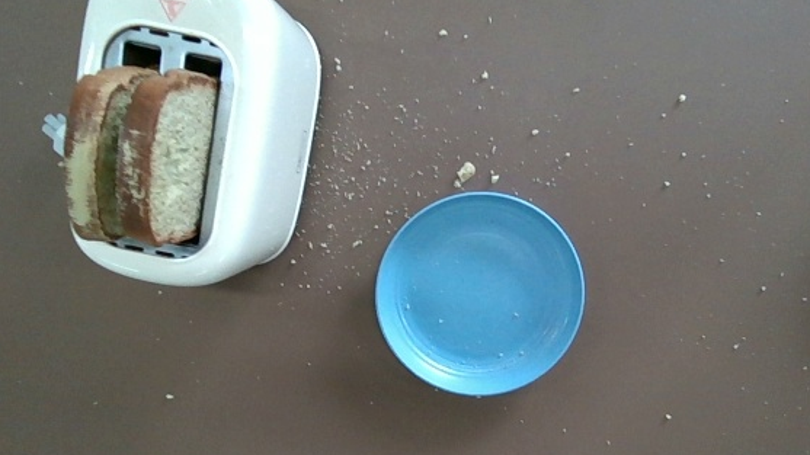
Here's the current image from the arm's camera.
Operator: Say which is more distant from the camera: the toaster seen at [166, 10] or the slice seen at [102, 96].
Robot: toaster
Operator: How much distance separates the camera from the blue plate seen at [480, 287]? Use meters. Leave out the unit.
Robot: 0.550
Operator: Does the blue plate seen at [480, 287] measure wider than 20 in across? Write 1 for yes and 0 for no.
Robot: 0
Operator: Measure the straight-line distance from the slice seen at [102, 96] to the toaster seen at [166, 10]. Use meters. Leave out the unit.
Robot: 0.088
